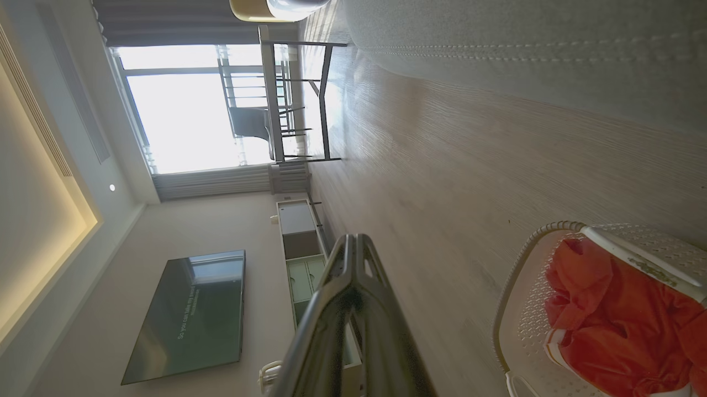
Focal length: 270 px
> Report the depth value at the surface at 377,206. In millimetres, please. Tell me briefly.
In camera coordinates, the surface at 377,206 has a depth of 1368 millimetres.
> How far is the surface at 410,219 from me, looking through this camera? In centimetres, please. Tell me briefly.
The surface at 410,219 is at a depth of 104.7 centimetres.
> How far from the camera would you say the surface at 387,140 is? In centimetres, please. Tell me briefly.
The range from the camera to the surface at 387,140 is 115.1 centimetres.
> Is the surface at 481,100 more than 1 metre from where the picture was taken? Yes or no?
no
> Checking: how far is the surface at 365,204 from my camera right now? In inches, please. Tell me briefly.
The distance between the lens and the surface at 365,204 is 61.3 inches.
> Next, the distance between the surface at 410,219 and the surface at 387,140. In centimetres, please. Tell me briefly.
The straight-line distance between the surface at 410,219 and the surface at 387,140 is 34.9 centimetres.
